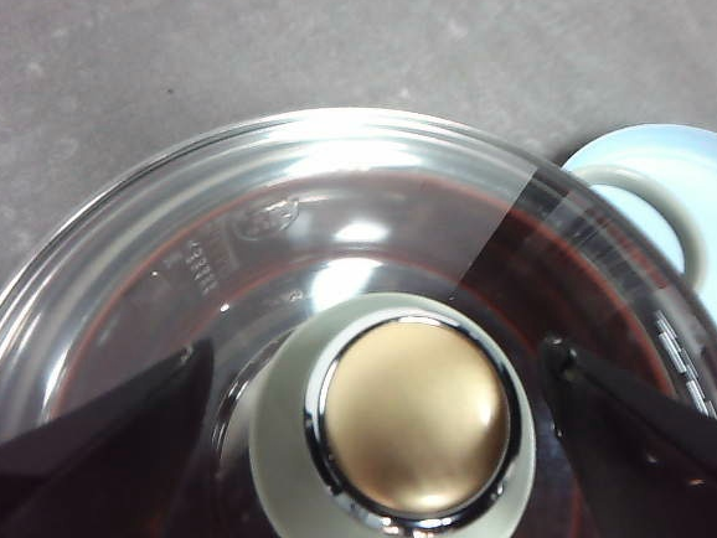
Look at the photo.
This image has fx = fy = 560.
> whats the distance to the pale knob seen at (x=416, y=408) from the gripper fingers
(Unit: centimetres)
1.7
